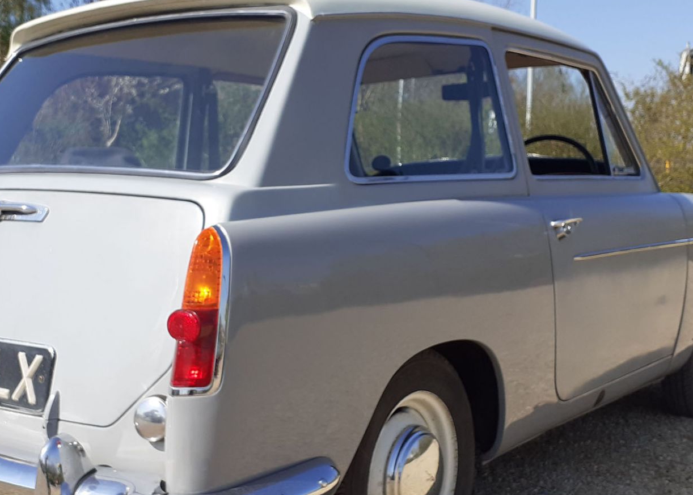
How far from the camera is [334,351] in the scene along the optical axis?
245cm

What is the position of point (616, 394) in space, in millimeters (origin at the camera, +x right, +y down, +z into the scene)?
(1133, 619, 4045)

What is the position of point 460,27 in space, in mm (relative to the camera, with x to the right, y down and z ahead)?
(395, -765, 3397)

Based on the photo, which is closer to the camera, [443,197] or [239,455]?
[239,455]

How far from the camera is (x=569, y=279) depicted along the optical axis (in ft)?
11.4

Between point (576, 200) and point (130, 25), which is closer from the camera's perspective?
point (130, 25)

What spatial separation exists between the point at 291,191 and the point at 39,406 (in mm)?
868

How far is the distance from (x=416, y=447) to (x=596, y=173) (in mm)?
1968

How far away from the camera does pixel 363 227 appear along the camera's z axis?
2.63 m

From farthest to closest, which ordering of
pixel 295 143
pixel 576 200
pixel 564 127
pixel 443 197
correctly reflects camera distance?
pixel 564 127
pixel 576 200
pixel 443 197
pixel 295 143

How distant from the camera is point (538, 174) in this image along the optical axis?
367 cm

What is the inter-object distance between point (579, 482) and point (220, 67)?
243cm

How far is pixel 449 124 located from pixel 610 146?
1.32 metres

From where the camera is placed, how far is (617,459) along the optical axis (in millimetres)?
4499

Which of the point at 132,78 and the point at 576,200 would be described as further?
the point at 576,200

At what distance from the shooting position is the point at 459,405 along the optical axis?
9.98ft

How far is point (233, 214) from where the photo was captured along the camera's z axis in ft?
7.73

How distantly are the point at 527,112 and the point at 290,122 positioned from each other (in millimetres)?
1784

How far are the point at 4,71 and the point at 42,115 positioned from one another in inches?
16.0

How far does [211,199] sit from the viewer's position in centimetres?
237

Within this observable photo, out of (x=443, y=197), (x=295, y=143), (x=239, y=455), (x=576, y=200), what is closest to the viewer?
(x=239, y=455)

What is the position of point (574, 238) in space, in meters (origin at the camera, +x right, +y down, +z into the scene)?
(0.83, -0.03, 3.53)

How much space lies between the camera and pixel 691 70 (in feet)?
62.4
